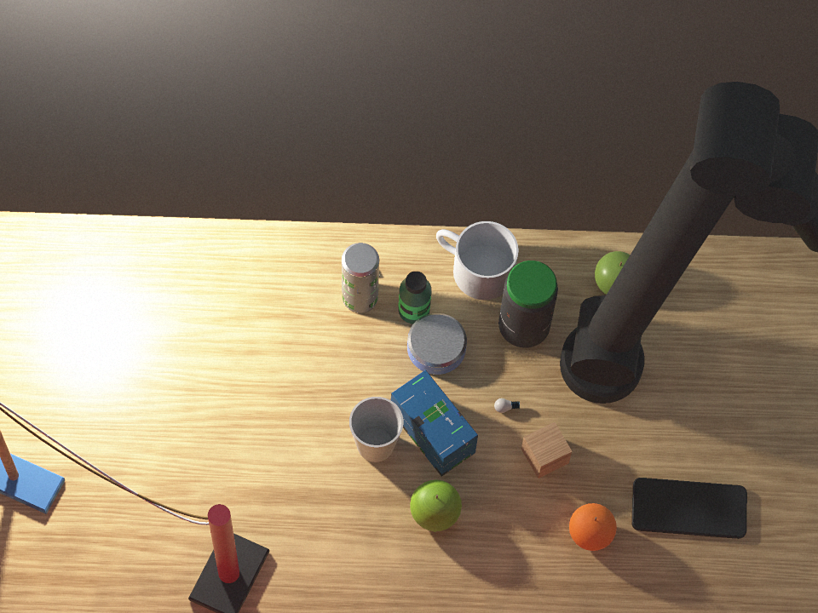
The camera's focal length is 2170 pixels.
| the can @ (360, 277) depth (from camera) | 10.0 feet |
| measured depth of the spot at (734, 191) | 8.1 feet |
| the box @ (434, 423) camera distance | 9.9 feet |
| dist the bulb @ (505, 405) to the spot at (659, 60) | 2.0 feet |
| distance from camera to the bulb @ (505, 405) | 10.1 feet |
